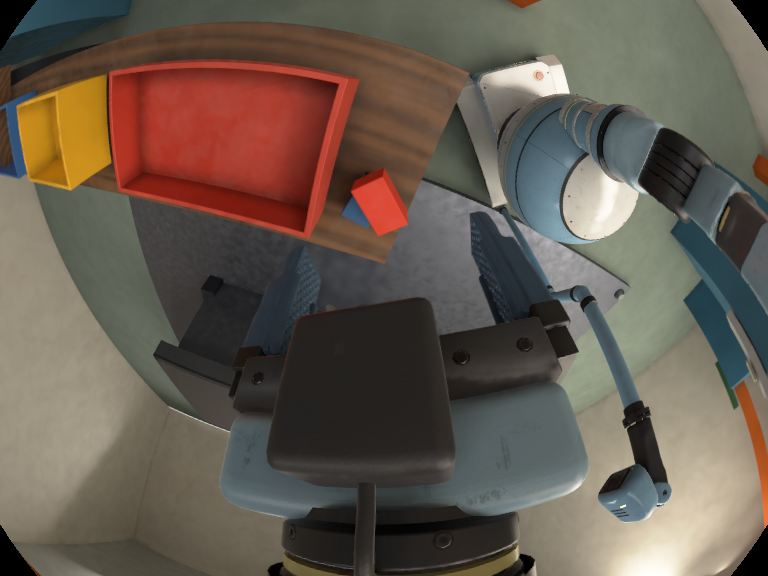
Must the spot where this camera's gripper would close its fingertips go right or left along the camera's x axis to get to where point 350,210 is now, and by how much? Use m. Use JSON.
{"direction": "left", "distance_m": 0.068}

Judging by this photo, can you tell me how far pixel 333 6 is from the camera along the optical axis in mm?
714

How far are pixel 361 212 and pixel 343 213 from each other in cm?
3.6

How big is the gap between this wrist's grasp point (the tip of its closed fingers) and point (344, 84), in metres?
0.28

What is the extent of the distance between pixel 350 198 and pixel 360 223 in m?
0.06

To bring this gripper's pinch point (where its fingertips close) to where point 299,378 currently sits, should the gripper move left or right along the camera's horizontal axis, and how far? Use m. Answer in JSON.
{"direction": "left", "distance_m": 0.019}

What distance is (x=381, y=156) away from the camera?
1.546 ft

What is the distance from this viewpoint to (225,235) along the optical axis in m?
1.55

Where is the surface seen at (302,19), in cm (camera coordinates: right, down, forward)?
(-36.6, -120.4, 75.1)

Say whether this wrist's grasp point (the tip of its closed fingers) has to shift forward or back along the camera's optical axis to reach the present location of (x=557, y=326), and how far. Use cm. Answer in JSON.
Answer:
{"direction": "back", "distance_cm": 8.0}

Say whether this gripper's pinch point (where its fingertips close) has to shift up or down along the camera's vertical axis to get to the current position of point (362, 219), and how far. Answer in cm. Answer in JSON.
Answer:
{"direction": "up", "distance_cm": 11.1}

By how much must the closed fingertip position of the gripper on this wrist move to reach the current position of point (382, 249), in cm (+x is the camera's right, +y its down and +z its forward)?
(-0.7, -6.5, 46.6)

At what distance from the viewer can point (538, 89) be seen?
0.77 meters

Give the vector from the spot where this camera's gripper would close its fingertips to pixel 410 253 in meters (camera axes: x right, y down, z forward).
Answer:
(0.152, -0.179, 1.425)

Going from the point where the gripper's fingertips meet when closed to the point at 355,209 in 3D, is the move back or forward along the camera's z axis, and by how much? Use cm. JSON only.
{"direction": "forward", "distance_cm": 34.9}

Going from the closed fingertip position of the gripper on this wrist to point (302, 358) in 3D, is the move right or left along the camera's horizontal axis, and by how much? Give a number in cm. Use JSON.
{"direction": "left", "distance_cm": 1.9}

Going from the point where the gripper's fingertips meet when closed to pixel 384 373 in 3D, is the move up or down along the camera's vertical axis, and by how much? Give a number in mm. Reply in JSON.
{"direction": "down", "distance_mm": 38}

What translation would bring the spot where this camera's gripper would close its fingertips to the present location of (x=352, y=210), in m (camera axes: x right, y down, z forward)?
(-0.064, -0.126, 0.351)

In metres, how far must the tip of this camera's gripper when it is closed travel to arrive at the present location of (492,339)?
0.10

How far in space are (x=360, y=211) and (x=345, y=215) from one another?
3.2 centimetres
